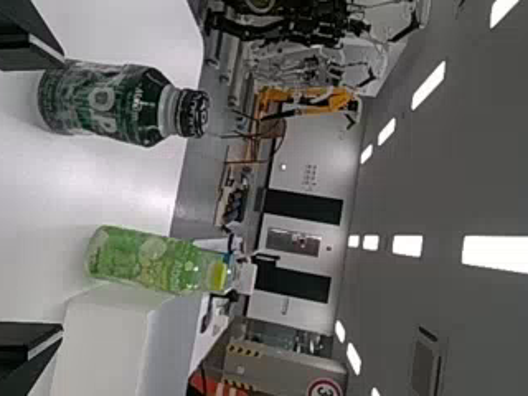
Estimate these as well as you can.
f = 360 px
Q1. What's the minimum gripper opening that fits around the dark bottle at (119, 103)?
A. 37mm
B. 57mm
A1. B. 57mm

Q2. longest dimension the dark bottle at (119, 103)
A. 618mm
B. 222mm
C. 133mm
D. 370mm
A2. C. 133mm

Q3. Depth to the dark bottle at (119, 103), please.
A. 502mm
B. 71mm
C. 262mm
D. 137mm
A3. C. 262mm

